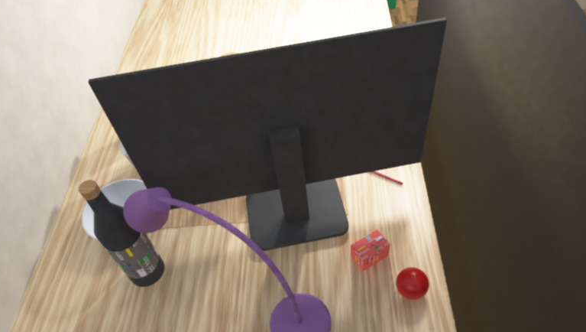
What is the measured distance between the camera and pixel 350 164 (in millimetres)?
963

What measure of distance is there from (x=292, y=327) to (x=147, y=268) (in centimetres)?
31.7

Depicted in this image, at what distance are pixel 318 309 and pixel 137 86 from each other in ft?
1.729

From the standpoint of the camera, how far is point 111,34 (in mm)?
1469

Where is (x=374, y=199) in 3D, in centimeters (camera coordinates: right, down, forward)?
(19.1, 7.7, 107.4)

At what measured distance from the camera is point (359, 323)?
2.922 feet

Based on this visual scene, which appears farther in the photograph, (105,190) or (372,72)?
(105,190)

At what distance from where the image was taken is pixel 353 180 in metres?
1.114

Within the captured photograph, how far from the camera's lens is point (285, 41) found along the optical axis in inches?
59.08

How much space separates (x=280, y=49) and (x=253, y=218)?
456mm

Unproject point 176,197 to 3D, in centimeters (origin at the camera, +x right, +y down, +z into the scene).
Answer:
(-23.9, 6.5, 95.1)

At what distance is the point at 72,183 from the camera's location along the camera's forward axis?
3.911 feet

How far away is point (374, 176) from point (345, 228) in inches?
6.72

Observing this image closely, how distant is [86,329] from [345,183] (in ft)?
2.092

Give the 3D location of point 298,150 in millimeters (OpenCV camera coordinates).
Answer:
(10, -29, 863)

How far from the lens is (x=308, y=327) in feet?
2.878

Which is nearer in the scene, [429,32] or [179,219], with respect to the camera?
[429,32]

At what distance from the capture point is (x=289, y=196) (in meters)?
0.968

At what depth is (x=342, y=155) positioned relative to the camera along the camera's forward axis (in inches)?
36.89

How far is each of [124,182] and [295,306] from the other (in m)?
0.537
